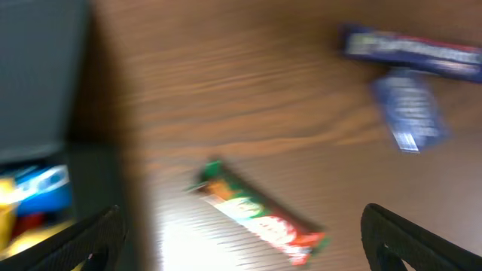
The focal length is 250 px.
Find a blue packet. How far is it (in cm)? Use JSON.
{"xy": [450, 60], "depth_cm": 23.1}
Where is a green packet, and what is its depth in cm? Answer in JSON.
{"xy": [291, 234], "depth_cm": 24.3}
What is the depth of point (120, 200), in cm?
25.3
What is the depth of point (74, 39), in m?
0.227
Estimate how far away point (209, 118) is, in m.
0.258
